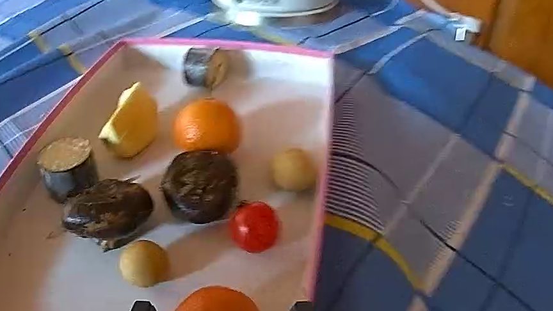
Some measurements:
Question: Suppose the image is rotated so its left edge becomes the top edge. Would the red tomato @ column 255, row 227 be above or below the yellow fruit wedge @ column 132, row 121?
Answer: below

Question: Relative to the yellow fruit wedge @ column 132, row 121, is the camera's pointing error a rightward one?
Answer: yes

